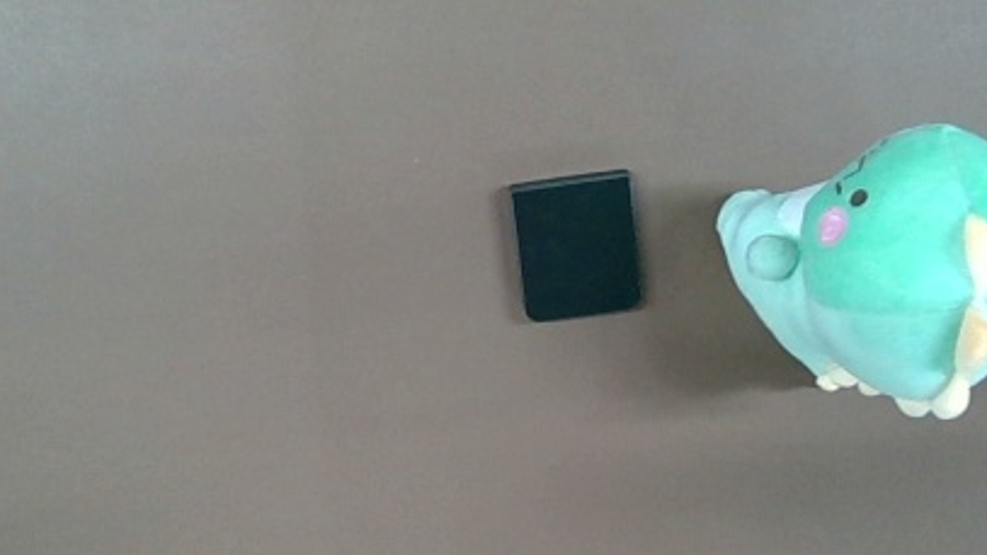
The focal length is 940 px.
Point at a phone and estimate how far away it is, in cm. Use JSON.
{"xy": [575, 245], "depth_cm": 56.9}
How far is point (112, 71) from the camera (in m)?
0.555
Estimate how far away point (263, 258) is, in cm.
58.0
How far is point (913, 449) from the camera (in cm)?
60.3
